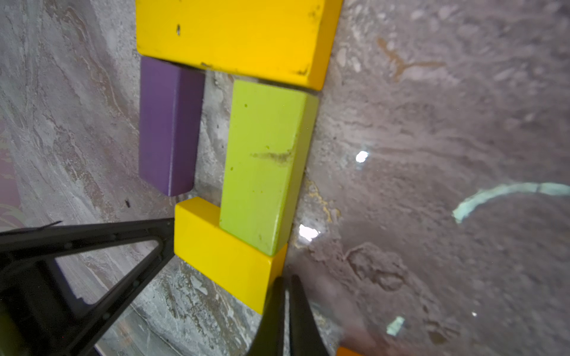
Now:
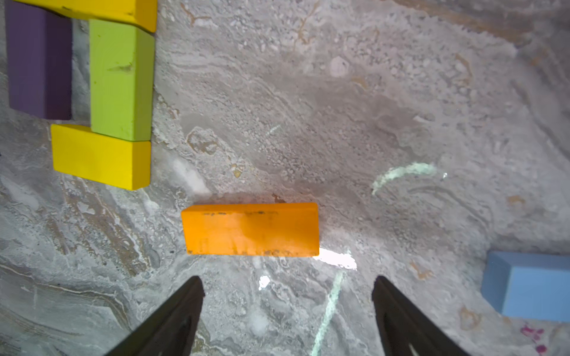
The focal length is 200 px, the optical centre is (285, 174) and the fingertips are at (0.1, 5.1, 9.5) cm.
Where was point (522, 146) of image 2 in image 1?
out of view
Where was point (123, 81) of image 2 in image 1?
[272, 174]
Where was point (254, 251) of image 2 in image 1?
out of view
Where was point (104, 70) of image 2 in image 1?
[246, 154]
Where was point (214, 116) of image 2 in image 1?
[409, 237]
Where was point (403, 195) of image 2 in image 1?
out of view
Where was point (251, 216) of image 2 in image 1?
out of view
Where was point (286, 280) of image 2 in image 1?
out of view
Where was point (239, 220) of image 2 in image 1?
out of view
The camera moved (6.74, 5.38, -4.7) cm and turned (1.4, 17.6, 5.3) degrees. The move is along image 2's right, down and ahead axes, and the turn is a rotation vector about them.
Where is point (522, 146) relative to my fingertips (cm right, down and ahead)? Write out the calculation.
Same point in image 1: out of view, so can't triangulate
Estimated depth ≈ 10.6 cm
Right of the camera = (x - centre x) * depth / focal length = (522 - 285) * 10.6 / 200 = 12.6 cm
Down from the camera = (y - centre y) * depth / focal length = (146 - 174) * 10.6 / 200 = -1.5 cm
From the fingertips = (right, down, depth) - fingertips = (12.6, -1.5, 10.6) - (0.1, 5.1, 9.5) = (12.5, -6.6, 1.1) cm
Would closing now pinch that exact spot? no
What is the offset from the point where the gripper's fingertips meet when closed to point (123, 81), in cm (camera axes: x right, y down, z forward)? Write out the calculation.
Same point in image 1: (272, 174)
Lens distortion: small
Without the rotation = (272, 174) rotated by (-1.4, -17.6, -5.3) degrees = (207, 183)
Parallax in y = 183 - 81 = 102 px
Pixels from centre = 183 - 174 = 9 px
Depth = (focal length * move down - pixels from centre * move ahead) / parallax = (200 * 5.38 - 9 * (-4.7)) / 102 = (1076 - (-42.3)) / 102 = 1118.3 / 102 = 11.0 cm
Right of the camera ≈ -8.9 cm
Down from the camera ≈ -4.8 cm
From the fingertips = (right, down, depth) - fingertips = (-8.9, -4.8, 11.0) - (0.1, 5.1, 9.5) = (-9.0, -9.9, 1.5) cm
Would closing now pinch that exact spot? no
